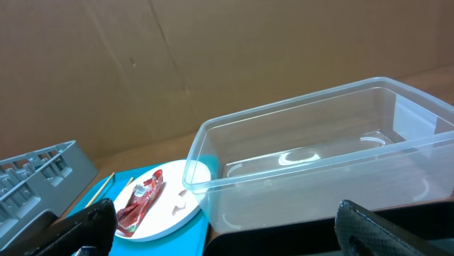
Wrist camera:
If the gripper had to move its fingertip point to the red wrapper, what x, y, z displacement in cm along the camera axes (x right, y down, z forward) would that be?

(-15.5, 11.0, 28.6)

